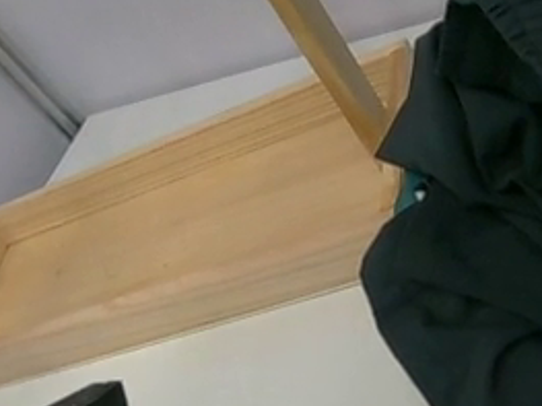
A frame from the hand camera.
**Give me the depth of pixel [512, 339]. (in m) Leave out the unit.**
0.364

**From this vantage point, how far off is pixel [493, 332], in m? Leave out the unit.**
0.370

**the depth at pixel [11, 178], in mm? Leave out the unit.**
1115

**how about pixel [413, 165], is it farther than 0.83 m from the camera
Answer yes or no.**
No

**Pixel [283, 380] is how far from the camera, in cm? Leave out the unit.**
62.8

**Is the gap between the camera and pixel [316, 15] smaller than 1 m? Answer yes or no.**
Yes

